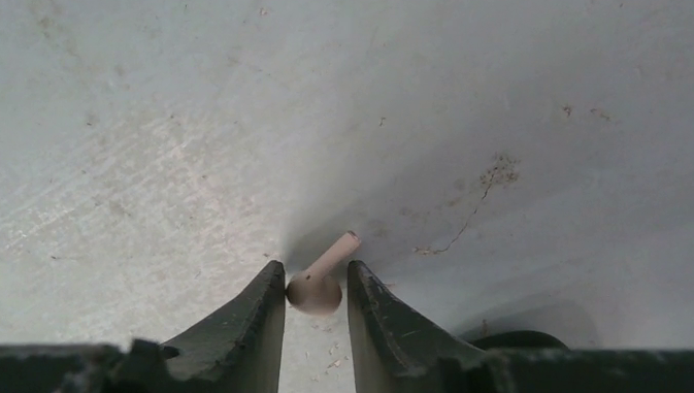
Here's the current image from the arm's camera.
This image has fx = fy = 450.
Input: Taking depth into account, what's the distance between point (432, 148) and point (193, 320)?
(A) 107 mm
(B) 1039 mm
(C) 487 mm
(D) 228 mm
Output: (A)
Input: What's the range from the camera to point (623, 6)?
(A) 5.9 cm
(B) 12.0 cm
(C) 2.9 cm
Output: (B)
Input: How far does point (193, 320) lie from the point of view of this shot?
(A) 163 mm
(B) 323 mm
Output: (A)
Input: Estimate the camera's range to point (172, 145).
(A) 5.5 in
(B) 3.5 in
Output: (A)
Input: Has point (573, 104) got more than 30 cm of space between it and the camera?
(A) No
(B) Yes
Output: (A)
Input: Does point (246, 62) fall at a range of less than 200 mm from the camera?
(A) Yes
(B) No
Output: (A)
